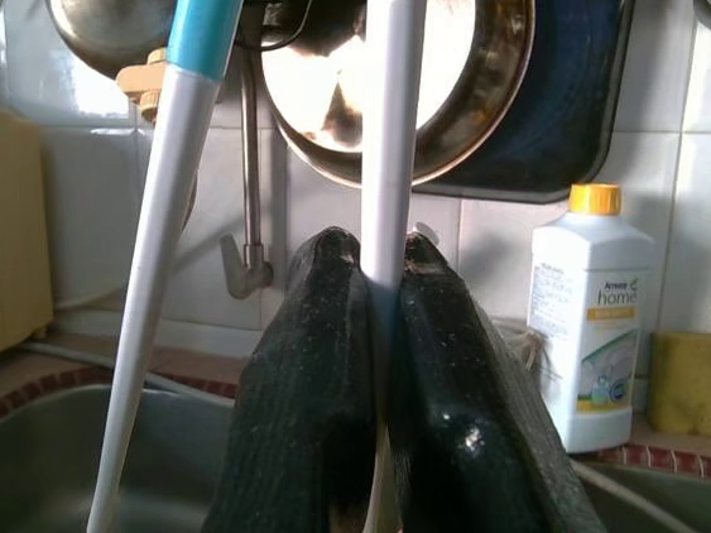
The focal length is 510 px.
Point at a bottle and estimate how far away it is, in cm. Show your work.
Location: (585, 320)
Endpoints: (580, 453), (598, 183)
Apparent size = √((598 − 580)² + (453 − 183)²) = 271 px
Physical size ≈ 22.6 cm
Distance from the camera = focal length × physical size ÷ apparent size = 510 × 22.6 ÷ 271 = 42.5 cm
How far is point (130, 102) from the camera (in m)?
0.602
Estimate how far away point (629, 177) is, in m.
0.474
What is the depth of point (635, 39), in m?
0.457
